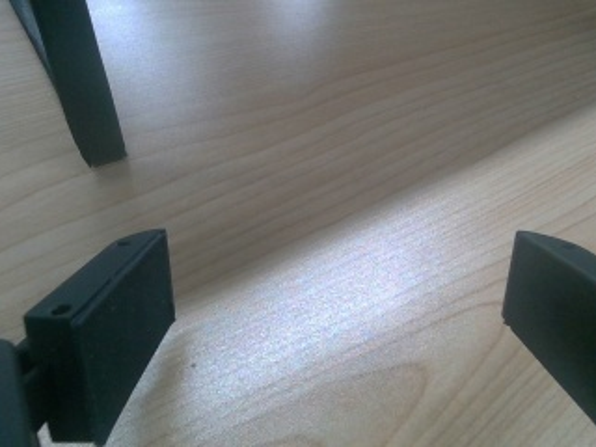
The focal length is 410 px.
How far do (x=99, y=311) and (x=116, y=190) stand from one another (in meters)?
0.088

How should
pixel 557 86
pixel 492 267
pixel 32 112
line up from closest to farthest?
pixel 492 267 → pixel 32 112 → pixel 557 86

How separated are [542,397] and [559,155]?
0.393 feet

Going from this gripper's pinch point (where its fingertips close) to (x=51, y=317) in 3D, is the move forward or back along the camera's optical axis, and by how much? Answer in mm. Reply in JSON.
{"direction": "back", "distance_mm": 53}

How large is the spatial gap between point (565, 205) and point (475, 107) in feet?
0.219

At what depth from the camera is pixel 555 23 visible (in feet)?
0.911

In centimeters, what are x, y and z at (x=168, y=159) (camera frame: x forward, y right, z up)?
(15.6, -5.0, 2.5)

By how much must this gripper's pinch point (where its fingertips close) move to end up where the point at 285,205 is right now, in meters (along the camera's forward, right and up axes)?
(0.035, -0.016, 0.014)

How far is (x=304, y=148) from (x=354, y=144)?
0.074 ft

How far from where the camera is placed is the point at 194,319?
0.118 m

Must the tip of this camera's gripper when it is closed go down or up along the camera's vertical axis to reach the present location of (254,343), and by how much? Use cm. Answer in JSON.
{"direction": "down", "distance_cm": 2.7}

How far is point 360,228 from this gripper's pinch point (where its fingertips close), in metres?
0.035

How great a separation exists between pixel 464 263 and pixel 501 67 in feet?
0.488

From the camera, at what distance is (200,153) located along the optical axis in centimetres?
16.0

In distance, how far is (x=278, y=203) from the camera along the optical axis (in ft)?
0.487

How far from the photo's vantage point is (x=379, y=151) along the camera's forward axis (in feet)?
0.565

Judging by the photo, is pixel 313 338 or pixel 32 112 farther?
pixel 32 112

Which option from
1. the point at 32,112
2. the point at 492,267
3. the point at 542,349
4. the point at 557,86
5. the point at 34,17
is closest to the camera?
the point at 542,349

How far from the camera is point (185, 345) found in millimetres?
113

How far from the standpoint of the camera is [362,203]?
6.03 inches

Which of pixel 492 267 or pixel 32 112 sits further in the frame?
pixel 32 112

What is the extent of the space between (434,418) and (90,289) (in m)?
0.092

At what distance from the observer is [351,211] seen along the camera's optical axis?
0.150 m

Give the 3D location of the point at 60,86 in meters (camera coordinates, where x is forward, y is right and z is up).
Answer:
(0.118, -0.069, 0.040)

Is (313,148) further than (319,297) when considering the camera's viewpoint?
Yes

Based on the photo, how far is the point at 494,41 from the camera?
0.249m

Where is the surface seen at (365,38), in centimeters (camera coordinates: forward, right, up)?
(23.3, 3.9, 10.7)
